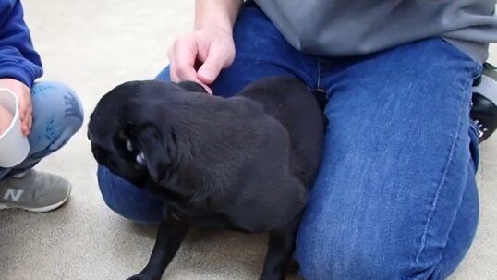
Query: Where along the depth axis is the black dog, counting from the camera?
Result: 1.18 m.
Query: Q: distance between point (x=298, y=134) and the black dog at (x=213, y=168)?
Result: 0.16 m.
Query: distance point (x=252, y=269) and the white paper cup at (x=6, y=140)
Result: 0.36 m.
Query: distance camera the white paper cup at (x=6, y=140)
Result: 1.29 m.
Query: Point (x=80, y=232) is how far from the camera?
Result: 1.45 m.
